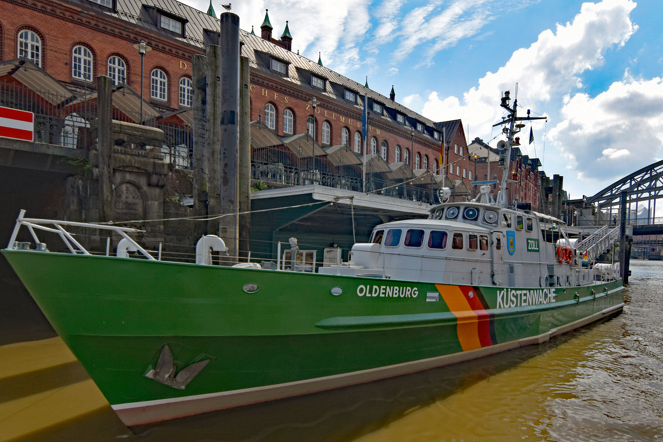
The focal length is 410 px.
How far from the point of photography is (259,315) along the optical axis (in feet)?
20.8

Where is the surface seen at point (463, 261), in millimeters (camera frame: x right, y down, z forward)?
(3134, 948, 9778)

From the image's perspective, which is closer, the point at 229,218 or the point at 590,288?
the point at 229,218

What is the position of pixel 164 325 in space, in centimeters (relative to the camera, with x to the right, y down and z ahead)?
(-232, 145, 576)

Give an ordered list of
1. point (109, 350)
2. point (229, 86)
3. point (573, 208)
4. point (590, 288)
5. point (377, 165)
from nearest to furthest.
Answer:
point (109, 350) → point (229, 86) → point (590, 288) → point (377, 165) → point (573, 208)

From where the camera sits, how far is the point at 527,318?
425 inches

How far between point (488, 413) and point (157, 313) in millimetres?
5605

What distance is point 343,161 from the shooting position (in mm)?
22053

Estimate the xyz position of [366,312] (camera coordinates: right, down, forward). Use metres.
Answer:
(0.63, 1.63, 7.40)

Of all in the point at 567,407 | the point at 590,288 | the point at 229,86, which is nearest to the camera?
the point at 567,407

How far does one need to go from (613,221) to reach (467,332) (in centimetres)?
4137

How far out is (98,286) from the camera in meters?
5.47

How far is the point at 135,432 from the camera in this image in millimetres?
5835

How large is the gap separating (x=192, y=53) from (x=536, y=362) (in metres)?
24.3

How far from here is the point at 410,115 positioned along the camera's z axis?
4831 cm

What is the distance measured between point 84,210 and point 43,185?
3.81m

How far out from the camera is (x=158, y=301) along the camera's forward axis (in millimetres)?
5712

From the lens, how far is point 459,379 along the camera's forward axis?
27.8 ft

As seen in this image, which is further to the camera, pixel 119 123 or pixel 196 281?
pixel 119 123

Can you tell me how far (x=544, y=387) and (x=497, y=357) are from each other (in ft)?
5.85

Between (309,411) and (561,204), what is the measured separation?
50007 mm

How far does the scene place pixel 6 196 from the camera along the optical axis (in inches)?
563

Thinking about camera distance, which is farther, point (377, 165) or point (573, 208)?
point (573, 208)
